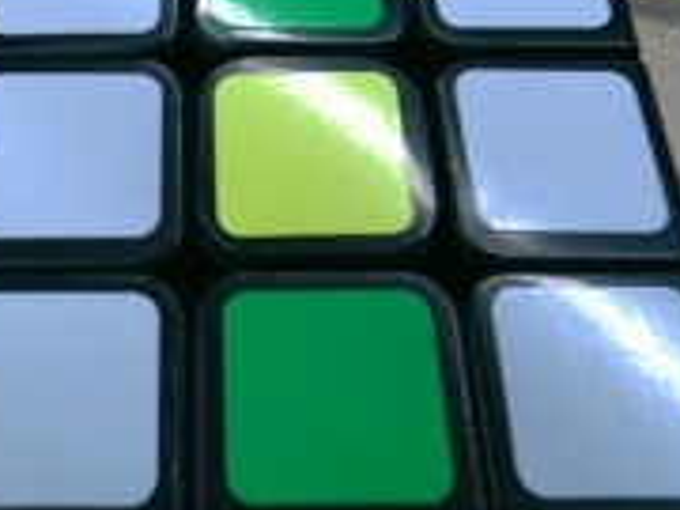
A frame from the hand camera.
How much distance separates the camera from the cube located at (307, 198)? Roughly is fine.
It's about 0.08 meters away.
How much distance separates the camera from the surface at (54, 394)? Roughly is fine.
It's about 0.07 meters away.
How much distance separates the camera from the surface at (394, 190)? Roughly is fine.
It's about 0.08 meters away.
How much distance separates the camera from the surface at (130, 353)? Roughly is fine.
It's about 0.07 meters away.
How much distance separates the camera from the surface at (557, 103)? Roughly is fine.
It's about 0.08 meters away.
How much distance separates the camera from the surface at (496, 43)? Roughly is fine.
It's about 0.09 meters away.
